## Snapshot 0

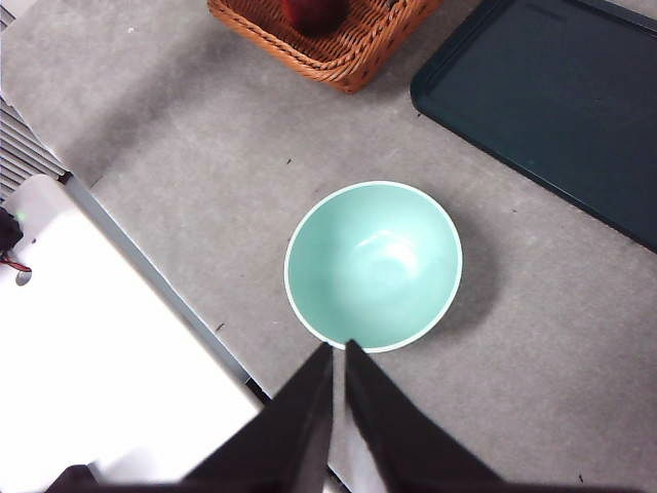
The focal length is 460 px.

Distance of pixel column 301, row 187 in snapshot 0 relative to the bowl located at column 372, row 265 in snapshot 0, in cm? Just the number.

10.1

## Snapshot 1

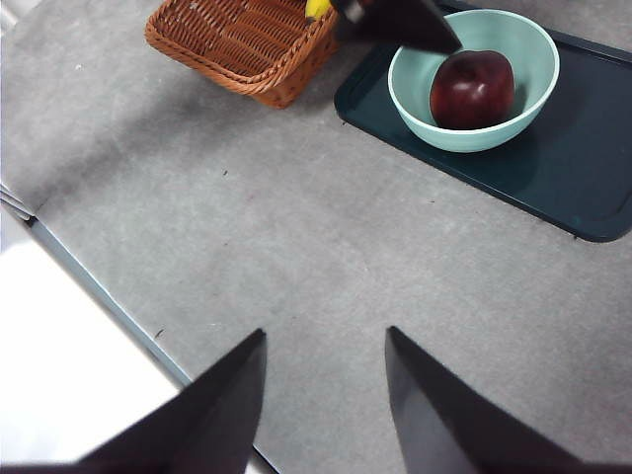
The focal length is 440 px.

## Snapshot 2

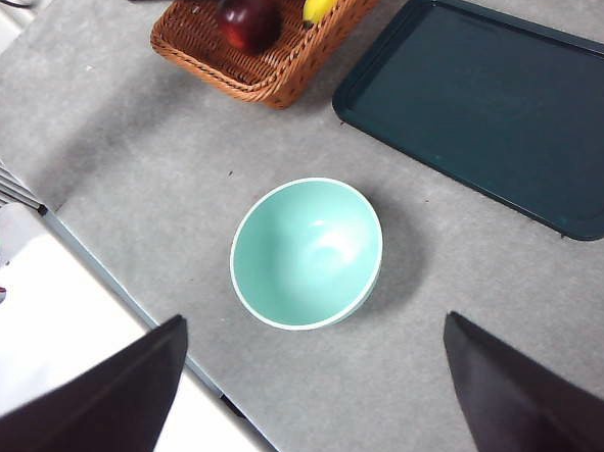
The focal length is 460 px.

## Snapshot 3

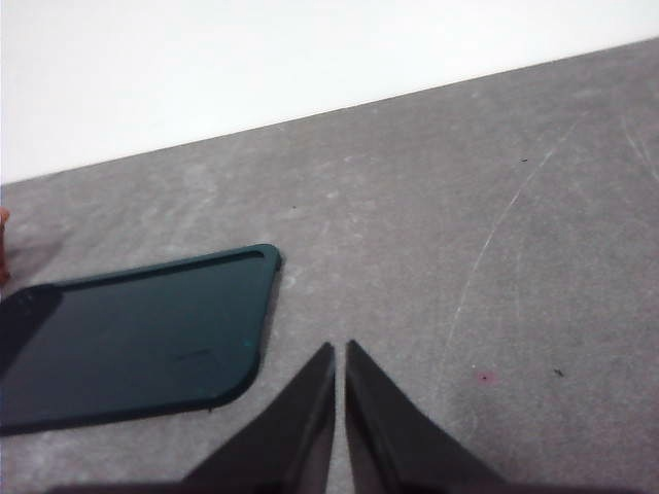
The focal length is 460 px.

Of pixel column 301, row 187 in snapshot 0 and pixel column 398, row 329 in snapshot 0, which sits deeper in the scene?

pixel column 301, row 187 in snapshot 0

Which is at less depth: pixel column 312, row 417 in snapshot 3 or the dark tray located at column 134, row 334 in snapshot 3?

pixel column 312, row 417 in snapshot 3

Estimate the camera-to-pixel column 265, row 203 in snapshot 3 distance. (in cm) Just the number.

48.7

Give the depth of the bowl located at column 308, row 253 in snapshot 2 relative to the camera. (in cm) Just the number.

39.8

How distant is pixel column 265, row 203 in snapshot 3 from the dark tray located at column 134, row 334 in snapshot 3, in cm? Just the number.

19.4

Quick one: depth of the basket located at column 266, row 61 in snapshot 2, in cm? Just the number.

49.8

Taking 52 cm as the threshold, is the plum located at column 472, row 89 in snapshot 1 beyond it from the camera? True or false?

False.

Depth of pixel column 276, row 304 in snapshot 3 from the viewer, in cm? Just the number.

34.0

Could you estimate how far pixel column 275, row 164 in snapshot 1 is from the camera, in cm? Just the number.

41.4

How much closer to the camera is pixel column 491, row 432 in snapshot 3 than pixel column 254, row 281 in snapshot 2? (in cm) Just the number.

16.4

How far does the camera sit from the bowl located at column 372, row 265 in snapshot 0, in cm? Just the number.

36.0

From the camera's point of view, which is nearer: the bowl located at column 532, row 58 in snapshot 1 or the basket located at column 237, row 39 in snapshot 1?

bowl

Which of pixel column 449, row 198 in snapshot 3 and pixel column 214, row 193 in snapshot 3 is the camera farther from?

pixel column 214, row 193 in snapshot 3

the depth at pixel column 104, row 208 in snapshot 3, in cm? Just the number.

57.9

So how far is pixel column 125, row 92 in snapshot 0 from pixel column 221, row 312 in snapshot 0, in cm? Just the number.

29.2

